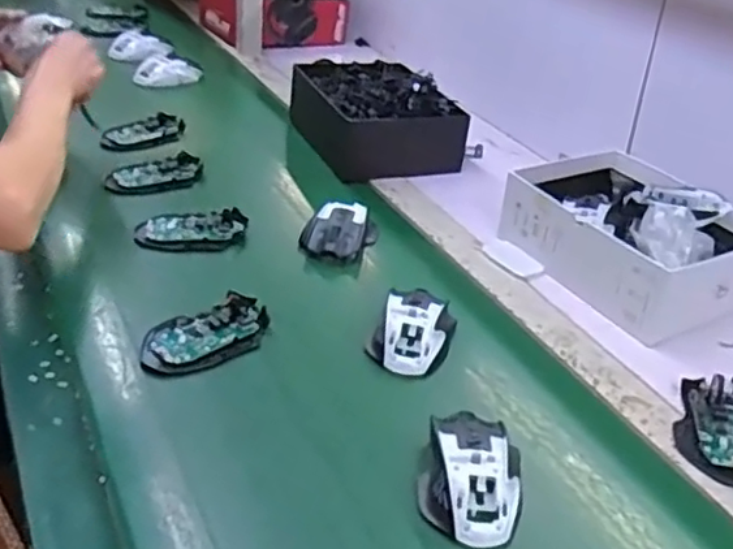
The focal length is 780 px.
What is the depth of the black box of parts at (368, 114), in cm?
112.7
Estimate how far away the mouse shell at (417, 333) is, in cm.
72.2
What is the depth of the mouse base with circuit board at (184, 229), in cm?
85.1
